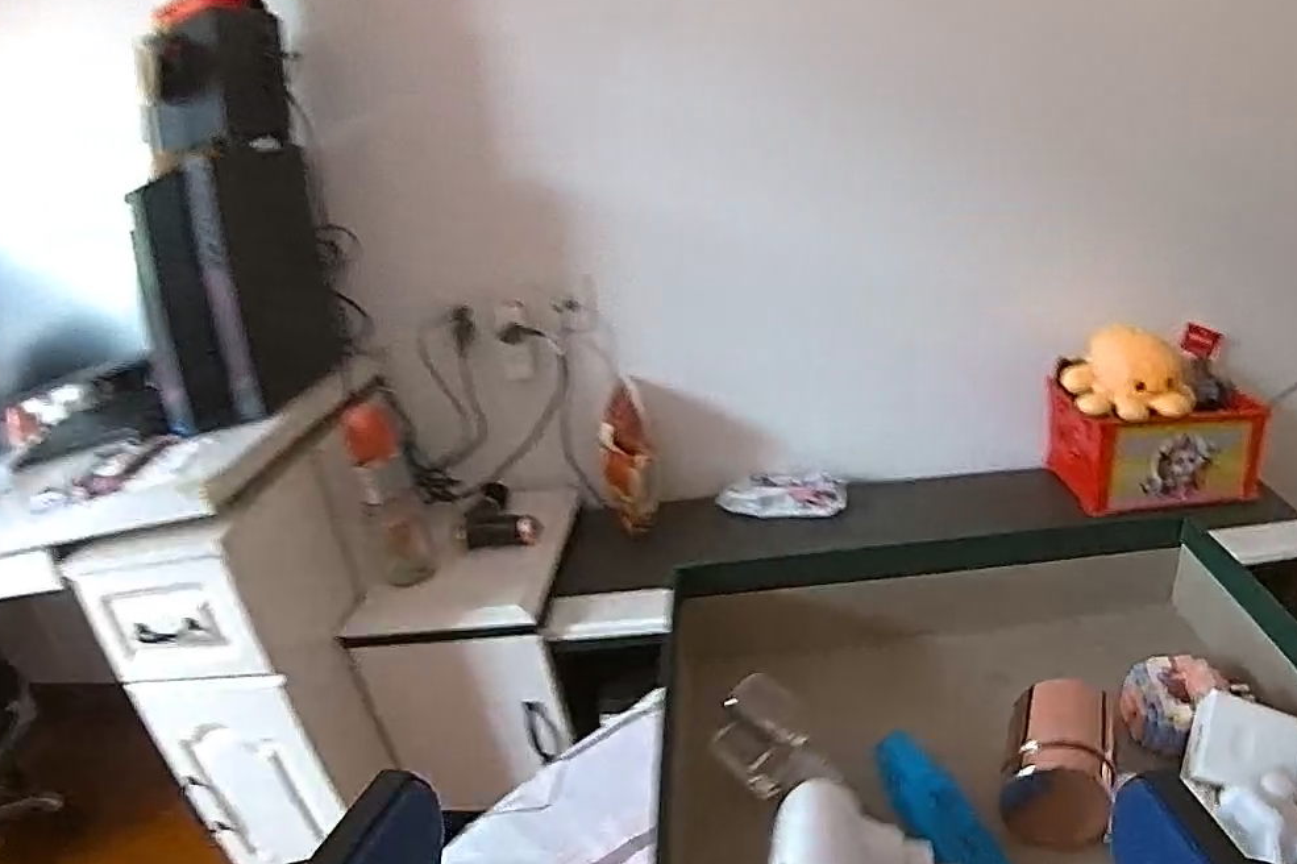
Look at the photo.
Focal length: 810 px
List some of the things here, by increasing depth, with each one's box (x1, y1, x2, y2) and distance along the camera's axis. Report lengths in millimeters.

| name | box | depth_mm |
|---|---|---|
| rose gold cylinder | [999, 678, 1117, 851] | 275 |
| clear glass bottle | [711, 673, 843, 801] | 318 |
| black computer tower | [130, 145, 344, 433] | 851 |
| clear glass bottle | [341, 399, 437, 587] | 1059 |
| orange octopus plush toy | [1059, 325, 1196, 423] | 1102 |
| red toy box | [1044, 370, 1271, 515] | 1138 |

